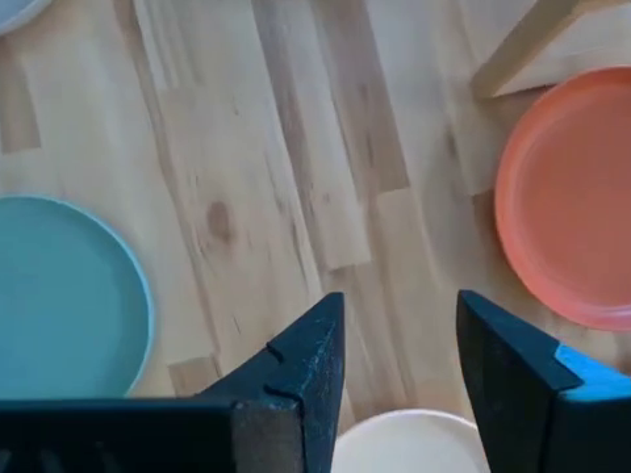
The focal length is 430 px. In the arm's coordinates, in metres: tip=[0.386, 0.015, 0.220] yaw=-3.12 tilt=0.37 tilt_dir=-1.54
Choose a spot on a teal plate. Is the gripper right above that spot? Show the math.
Teal plate: pixel (45, 317)
Where the gripper would land: (377, 263)
Error right in the image ≈ -0.259 m
Error up in the image ≈ -0.043 m
Image right, in the arm's axes = (cos(yaw), sin(yaw)) = (cos(-3.12), sin(-3.12)) = (-1.000, -0.022)
Image up, in the arm's axes = (-sin(yaw), cos(yaw)) = (0.022, -1.000)
Move = error right · image right + error up · image up = -0.259 · (-1.000, -0.022) + (-0.043) · (0.022, -1.000) = (0.258, 0.049) m
New position = tip + move = (0.386, 0.015) + (0.258, 0.049) = (0.644, 0.064) m
Length of the move = √(0.258² + 0.049²) = 0.263 m
Lined up (within 0.02 m)? 0.263 ≥ 0.02, so no
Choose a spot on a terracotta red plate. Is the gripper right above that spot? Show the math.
Terracotta red plate: pixel (623, 179)
Where the gripper would land: (377, 263)
Error right in the image ≈ 0.199 m
Error up in the image ≈ 0.070 m
Image right, in the arm's axes = (cos(yaw), sin(yaw)) = (cos(-3.12), sin(-3.12)) = (-1.000, -0.022)
Image up, in the arm's axes = (-sin(yaw), cos(yaw)) = (0.022, -1.000)
Move = error right · image right + error up · image up = 0.199 · (-1.000, -0.022) + 0.070 · (0.022, -1.000) = (-0.197, -0.074) m
New position = tip + move = (0.386, 0.015) + (-0.197, -0.074) = (0.189, -0.059) m
Length of the move = √((-0.197)² + (-0.074)²) = 0.210 m
Lined up (within 0.02 m)? 0.210 ≥ 0.02, so no
